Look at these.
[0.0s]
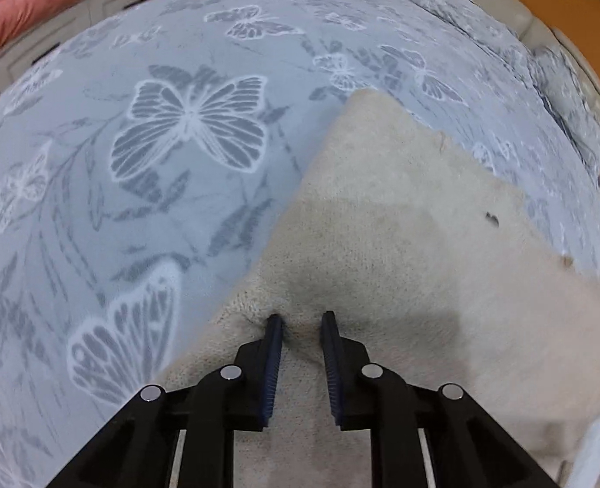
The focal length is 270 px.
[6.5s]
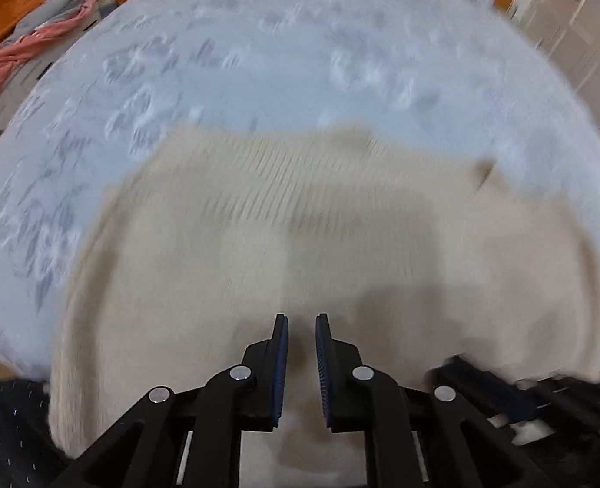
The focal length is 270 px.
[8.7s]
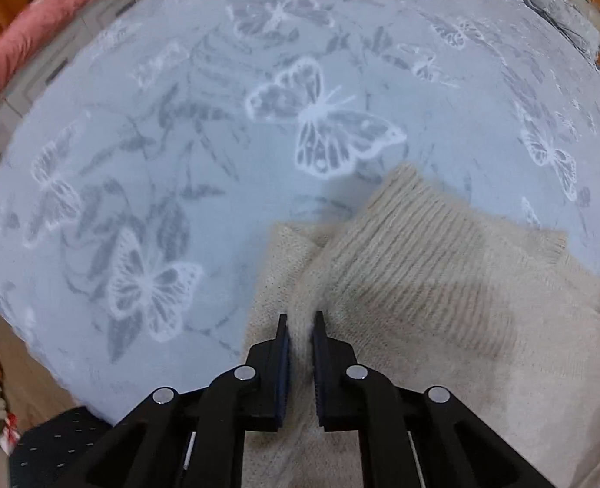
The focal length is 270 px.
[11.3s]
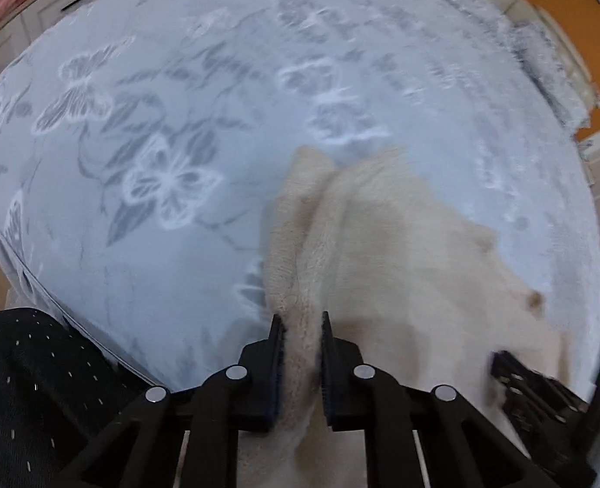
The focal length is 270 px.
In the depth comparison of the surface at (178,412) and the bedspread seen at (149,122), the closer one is the surface at (178,412).
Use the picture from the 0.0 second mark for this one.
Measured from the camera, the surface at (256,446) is 101 millimetres away.
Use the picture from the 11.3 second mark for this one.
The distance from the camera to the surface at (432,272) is 191 millimetres.
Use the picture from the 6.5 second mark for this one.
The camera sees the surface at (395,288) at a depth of 153 millimetres.
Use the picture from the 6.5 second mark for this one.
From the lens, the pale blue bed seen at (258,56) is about 273 millimetres away.
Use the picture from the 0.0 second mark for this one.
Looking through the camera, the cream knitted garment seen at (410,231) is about 170 millimetres away.
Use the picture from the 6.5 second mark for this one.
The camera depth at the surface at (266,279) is 149 millimetres.
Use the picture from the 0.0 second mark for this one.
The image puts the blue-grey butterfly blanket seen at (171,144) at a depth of 151 millimetres.
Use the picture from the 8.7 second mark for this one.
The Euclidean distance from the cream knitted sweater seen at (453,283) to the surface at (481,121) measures 165 millimetres.
